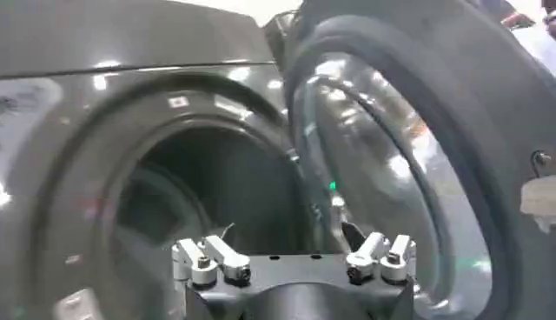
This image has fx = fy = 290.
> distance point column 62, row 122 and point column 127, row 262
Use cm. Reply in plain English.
The estimated distance from point column 127, row 262 to point column 62, row 122 is 19.5cm.
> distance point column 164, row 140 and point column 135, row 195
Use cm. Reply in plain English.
The estimated distance from point column 135, row 195 to point column 164, row 140 is 9.3cm.
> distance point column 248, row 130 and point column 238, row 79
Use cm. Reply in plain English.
The estimated distance from point column 238, row 79 to point column 248, row 130 is 11.1cm.
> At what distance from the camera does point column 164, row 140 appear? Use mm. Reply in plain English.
The distance between the lens and point column 164, row 140 is 443mm.
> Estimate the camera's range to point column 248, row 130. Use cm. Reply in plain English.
Point column 248, row 130 sits 55.5cm from the camera.
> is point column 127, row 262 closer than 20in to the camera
yep
